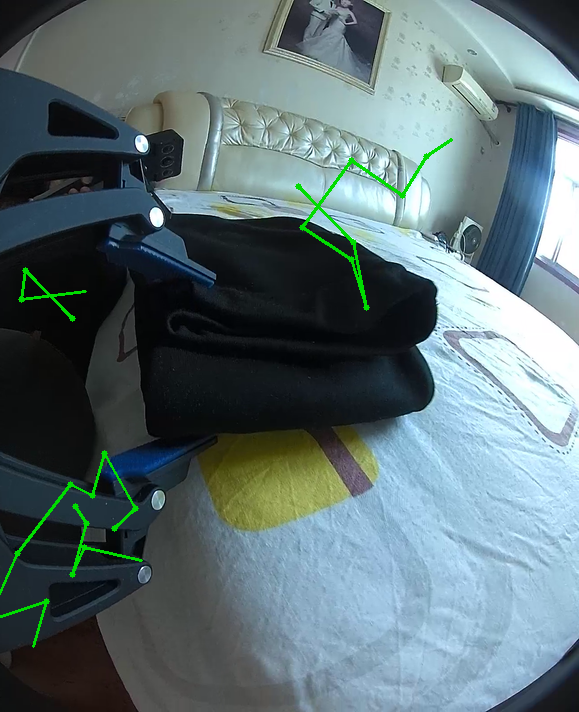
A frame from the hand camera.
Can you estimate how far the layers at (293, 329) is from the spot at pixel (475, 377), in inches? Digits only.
7.8
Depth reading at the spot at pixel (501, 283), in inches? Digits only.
83.3
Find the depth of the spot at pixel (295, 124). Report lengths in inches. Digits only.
41.3
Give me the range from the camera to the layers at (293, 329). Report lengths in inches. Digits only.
4.9
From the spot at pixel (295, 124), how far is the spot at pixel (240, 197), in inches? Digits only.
23.4
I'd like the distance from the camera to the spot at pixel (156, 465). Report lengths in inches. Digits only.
2.8
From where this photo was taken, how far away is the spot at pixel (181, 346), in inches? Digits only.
4.1
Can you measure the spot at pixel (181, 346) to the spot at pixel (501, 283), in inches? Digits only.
126.9
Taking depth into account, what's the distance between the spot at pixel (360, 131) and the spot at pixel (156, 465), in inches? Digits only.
84.5
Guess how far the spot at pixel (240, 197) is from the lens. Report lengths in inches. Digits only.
40.9
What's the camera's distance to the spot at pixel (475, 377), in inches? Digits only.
8.2
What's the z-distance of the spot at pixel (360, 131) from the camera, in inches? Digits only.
53.1
